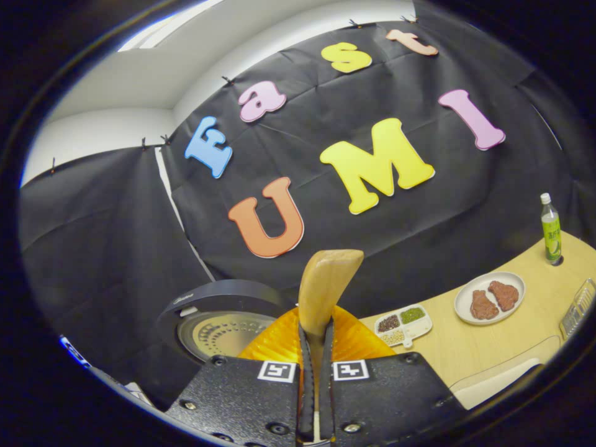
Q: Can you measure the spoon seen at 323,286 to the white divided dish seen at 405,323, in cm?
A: 52.6 centimeters
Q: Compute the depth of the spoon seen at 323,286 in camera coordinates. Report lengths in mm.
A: 98 millimeters
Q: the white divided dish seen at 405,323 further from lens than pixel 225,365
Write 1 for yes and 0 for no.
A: 1
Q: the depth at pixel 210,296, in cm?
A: 14.9 centimeters
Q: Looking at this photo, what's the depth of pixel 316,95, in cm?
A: 64.3 centimeters
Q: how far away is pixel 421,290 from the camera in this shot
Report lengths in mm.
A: 606 millimeters
